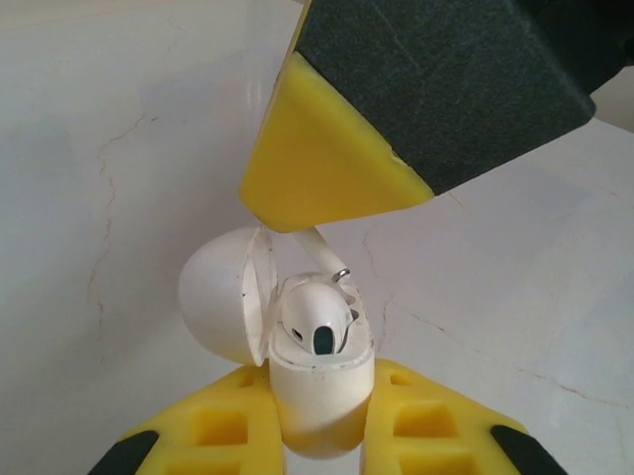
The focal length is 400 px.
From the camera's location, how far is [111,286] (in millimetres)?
219

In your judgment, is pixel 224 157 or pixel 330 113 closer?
pixel 330 113

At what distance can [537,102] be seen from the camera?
0.217ft

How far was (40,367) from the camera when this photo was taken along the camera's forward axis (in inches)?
7.19

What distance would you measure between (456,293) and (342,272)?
0.188 meters

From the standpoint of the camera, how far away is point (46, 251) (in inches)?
8.99

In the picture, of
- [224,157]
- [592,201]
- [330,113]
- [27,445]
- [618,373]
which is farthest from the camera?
[592,201]

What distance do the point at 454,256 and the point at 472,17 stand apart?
0.780ft

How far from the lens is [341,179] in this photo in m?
0.074

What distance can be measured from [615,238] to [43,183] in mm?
437

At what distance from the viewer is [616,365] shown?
23.7 centimetres

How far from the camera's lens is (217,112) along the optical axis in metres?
0.366

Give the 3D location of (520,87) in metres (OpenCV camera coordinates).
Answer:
(0.033, -0.025, 0.065)

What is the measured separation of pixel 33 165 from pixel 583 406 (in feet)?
1.229

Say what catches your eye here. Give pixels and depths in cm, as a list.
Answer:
- white charging case [315, 416]: 6.9 cm

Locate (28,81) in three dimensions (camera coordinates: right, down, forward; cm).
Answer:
(-25.5, -13.8, 35.1)

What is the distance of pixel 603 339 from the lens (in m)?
0.249

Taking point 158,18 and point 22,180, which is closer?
point 22,180
